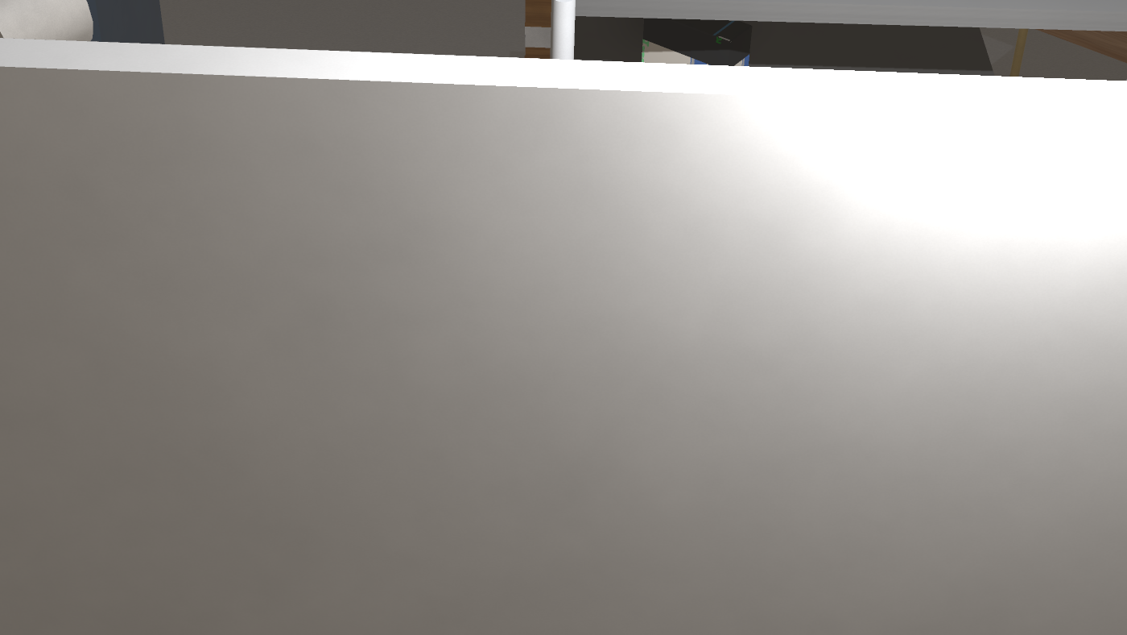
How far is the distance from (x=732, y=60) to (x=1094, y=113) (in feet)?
1.838

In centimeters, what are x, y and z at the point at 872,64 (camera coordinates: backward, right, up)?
(-134.8, 22.3, 18.3)

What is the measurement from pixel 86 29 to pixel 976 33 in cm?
65.2

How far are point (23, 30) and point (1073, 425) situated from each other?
32.65 inches

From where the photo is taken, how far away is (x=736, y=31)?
1.211m

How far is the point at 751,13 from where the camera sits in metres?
0.981

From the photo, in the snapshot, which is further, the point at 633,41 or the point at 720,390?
the point at 633,41

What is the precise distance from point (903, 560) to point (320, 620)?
26.5 cm

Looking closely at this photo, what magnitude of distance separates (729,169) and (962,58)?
2.358ft

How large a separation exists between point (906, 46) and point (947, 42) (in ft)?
0.108

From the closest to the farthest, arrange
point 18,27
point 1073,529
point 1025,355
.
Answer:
1. point 1025,355
2. point 1073,529
3. point 18,27

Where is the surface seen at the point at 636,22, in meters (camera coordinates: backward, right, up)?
(-1.387, 0.054, 0.219)

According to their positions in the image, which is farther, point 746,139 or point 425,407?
point 425,407

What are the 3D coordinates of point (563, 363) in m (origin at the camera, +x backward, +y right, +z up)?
(-0.751, 0.000, -0.018)

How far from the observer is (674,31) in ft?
4.017

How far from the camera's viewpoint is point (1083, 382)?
2.454ft

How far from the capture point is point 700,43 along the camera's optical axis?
1216 mm

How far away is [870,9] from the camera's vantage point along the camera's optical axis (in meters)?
0.979

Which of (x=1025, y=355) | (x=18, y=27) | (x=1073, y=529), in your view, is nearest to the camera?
(x=1025, y=355)

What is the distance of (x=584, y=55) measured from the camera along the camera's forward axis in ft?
4.425

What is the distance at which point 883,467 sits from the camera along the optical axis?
78.1 cm

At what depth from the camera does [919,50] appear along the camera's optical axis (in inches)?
53.76
